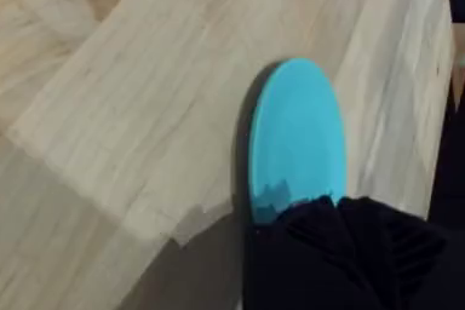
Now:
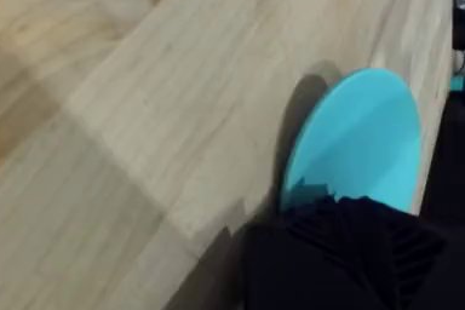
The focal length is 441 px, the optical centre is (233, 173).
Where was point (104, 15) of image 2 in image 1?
[53, 35]
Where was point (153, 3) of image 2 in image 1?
[98, 20]
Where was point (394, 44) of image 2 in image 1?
[375, 27]
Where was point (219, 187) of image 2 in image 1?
[187, 174]
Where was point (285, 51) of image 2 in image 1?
[244, 47]
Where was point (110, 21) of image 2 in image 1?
[59, 39]
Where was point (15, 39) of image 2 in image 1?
out of view
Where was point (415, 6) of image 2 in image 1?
out of view
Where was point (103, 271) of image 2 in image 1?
[77, 251]
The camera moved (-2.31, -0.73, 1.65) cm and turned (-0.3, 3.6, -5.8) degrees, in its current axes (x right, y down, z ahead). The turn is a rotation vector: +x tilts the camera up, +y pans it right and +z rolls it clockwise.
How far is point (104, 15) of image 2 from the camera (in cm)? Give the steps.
Same point in image 1: (53, 35)
Lens distortion: small
Without the rotation = (53, 35) rotated by (0.3, -3.6, 5.8) degrees = (35, 9)
Parallax in x = 35 − 104 = -69 px
Pixels from centre = 35 − 233 = -198 px
Depth = (focal length × move right − pixels from centre × move ahead) ÷ parallax = (441 × (-2.31) − (-198) × 1.65) ÷ (-69) = (-1018.71 − (-326.7)) ÷ (-69) = -692.01 ÷ (-69) = 10.0 cm
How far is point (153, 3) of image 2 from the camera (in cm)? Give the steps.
Same point in image 1: (98, 20)
Lens distortion: small
Without the rotation = (98, 20) rotated by (0.3, -3.6, 5.8) degrees = (84, 0)
Parallax in x = 84 − 153 = -69 px
Pixels from centre = 84 − 233 = -149 px
Depth = (focal length × move right − pixels from centre × move ahead) ÷ parallax = (441 × (-2.31) − (-149) × 1.65) ÷ (-69) = (-1018.71 − (-245.85)) ÷ (-69) = -772.86 ÷ (-69) = 11.2 cm
